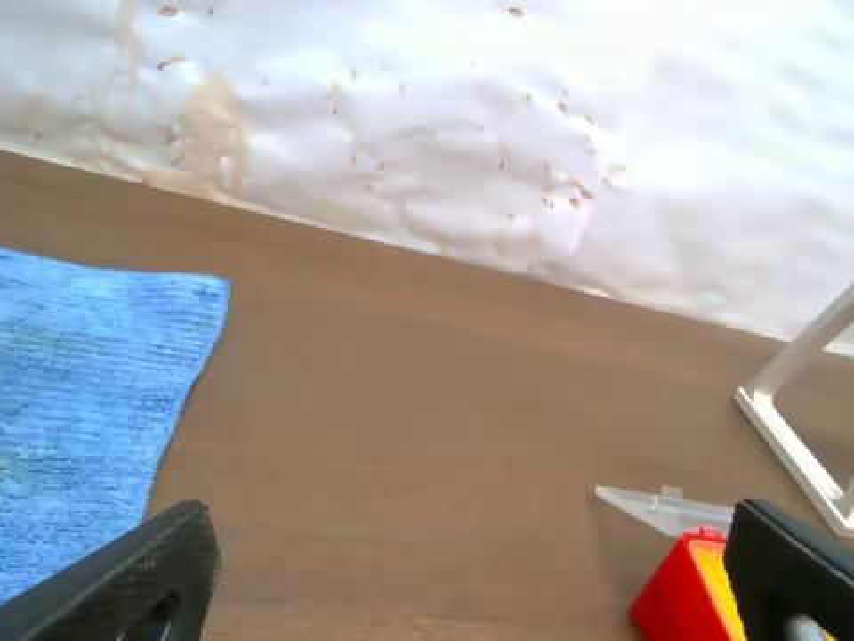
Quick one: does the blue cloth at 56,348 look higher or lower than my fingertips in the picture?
Higher.
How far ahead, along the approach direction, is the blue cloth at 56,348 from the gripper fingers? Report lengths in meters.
0.204 meters.
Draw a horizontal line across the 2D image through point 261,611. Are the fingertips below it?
No.
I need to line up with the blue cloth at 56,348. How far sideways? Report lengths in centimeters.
Left by 24.7 centimeters.
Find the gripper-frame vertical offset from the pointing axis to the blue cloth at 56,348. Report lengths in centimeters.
Down by 8.7 centimeters.
